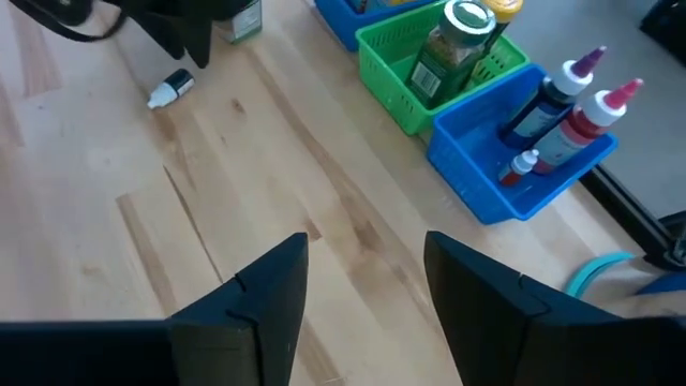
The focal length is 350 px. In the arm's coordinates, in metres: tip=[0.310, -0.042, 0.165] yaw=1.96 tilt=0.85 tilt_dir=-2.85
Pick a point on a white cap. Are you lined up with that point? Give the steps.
White cap: pixel (525, 160)
Spot straight below the gripper: (329, 322)
Offset right in the image ≈ 0.172 m
Offset up in the image ≈ 0.136 m
Image right, in the arm's axes = (cos(yaw), sin(yaw)) = (cos(1.96), sin(1.96)) = (-0.379, 0.925)
Image up, in the arm's axes = (-sin(yaw), cos(yaw)) = (-0.925, -0.379)
Move = offset right * image right + offset up * image up = 0.172 * (-0.379, 0.925) + 0.136 * (-0.925, -0.379) = (-0.191, 0.108) m
Target = tip + move = (0.310, -0.042) + (-0.191, 0.108) = (0.119, 0.066) m
Distance to move = sqrt((-0.191)^2 + 0.108^2) = 0.219 m
Lined up (within 0.02 m)? 0.219 >= 0.02, so no
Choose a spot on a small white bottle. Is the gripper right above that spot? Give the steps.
Small white bottle: pixel (179, 80)
Spot straight below the gripper: (329, 322)
Offset right in the image ≈ -0.146 m
Offset up in the image ≈ 0.207 m
Image right, in the arm's axes = (cos(yaw), sin(yaw)) = (cos(1.96), sin(1.96)) = (-0.379, 0.925)
Image up, in the arm's axes = (-sin(yaw), cos(yaw)) = (-0.925, -0.379)
Move = offset right * image right + offset up * image up = -0.146 * (-0.379, 0.925) + 0.207 * (-0.925, -0.379) = (-0.136, -0.214) m
Target = tip + move = (0.310, -0.042) + (-0.136, -0.214) = (0.174, -0.256) m
Distance to move = sqrt((-0.136)^2 + (-0.214)^2) = 0.254 m
Lined up (within 0.02 m)? 0.254 >= 0.02, so no
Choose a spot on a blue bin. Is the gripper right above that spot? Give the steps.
Blue bin: pixel (467, 172)
Spot straight below the gripper: (329, 322)
Offset right in the image ≈ 0.113 m
Offset up in the image ≈ 0.118 m
Image right, in the arm's axes = (cos(yaw), sin(yaw)) = (cos(1.96), sin(1.96)) = (-0.379, 0.925)
Image up, in the arm's axes = (-sin(yaw), cos(yaw)) = (-0.925, -0.379)
Move = offset right * image right + offset up * image up = 0.113 * (-0.379, 0.925) + 0.118 * (-0.925, -0.379) = (-0.152, 0.060) m
Target = tip + move = (0.310, -0.042) + (-0.152, 0.060) = (0.158, 0.018) m
Distance to move = sqrt((-0.152)^2 + 0.060^2) = 0.163 m
Lined up (within 0.02 m)? 0.163 >= 0.02, so no
